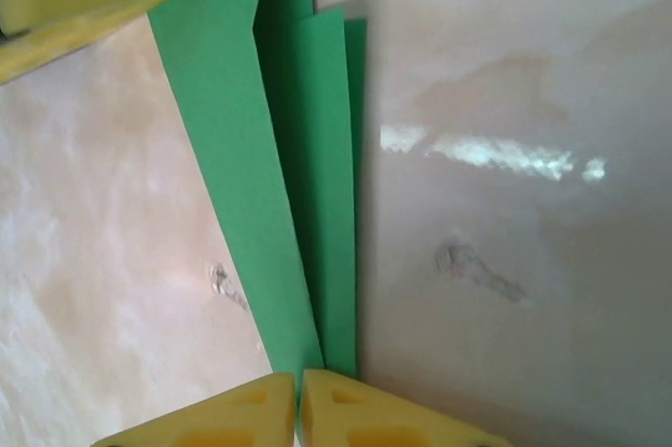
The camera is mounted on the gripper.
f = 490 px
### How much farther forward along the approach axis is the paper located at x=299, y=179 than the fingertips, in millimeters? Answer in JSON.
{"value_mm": 13}

